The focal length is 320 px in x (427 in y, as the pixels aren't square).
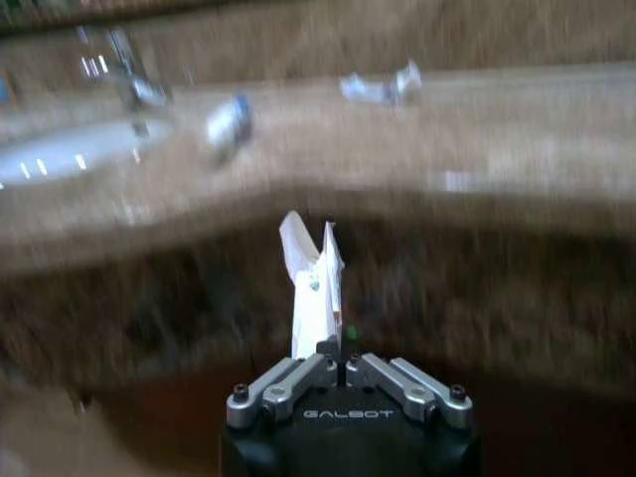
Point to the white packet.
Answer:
(316, 287)

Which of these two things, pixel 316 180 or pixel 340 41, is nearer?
pixel 316 180

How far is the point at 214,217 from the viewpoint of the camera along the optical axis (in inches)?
14.30

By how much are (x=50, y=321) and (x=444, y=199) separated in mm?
499

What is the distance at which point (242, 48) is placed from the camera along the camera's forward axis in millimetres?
734

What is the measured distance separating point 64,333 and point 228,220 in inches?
10.86

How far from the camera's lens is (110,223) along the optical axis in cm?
34.0

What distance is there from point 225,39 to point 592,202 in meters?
0.72

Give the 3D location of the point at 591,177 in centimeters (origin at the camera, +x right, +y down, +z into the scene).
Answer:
(24.1, -4.5, 28.6)

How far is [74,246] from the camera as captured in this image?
342mm

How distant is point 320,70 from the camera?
0.69 meters

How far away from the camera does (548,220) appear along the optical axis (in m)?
0.31

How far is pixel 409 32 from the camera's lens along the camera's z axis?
61.4 cm

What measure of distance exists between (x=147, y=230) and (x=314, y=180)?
186 mm

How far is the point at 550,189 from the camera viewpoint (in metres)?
0.29

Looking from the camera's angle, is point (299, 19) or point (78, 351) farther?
point (299, 19)

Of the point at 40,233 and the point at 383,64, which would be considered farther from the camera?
the point at 383,64

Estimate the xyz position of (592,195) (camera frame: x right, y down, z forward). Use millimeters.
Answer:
(241, -33, 285)
